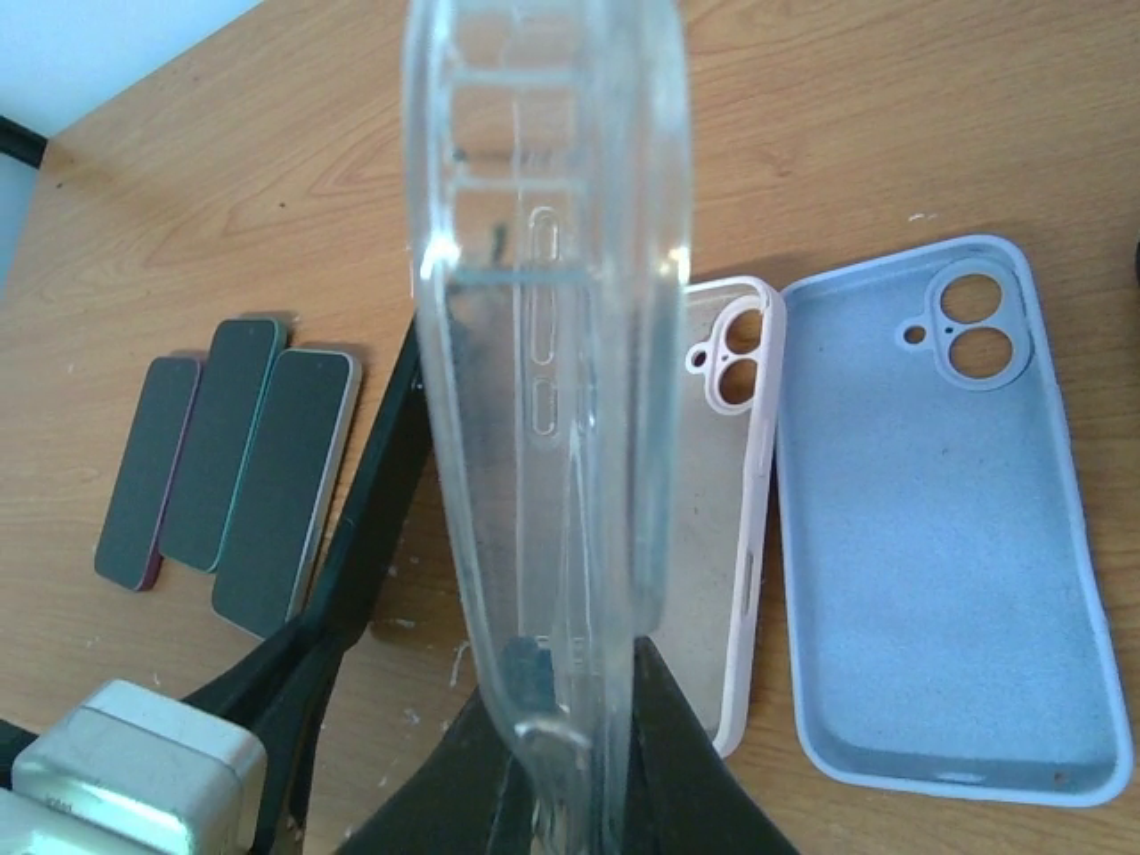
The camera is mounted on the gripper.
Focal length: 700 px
(1) What's the end-to-end length of the blue case? Tell me briefly.
Solution: 15.2cm.
(2) Compare the blue case with the black phone at (246, 346): which one is closer to the camera? Tell me briefly.
Solution: Going with the blue case.
